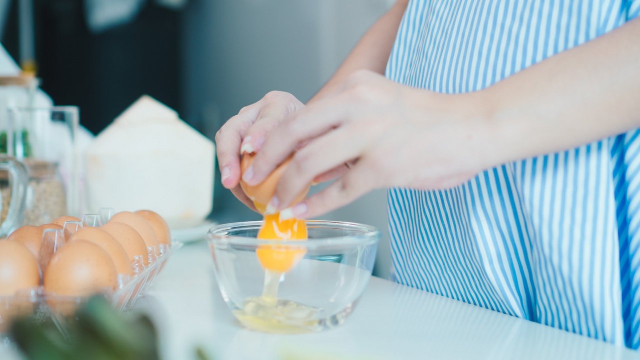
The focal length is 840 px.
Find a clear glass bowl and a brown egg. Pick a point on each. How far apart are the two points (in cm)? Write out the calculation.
Clear glass bowl: at (300, 284), depth ≈ 56.2 cm
Brown egg: at (80, 270), depth ≈ 53.2 cm
Gap across the image ≈ 13.9 cm
Depth gap = 56.2 − 53.2 = 3.0 cm
Total distance = √(gap across the image² + depth gap²) = √(13.9² + 3.0²) = 14.2 cm
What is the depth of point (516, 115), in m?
0.511
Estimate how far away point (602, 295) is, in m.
0.598
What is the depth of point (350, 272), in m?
0.569
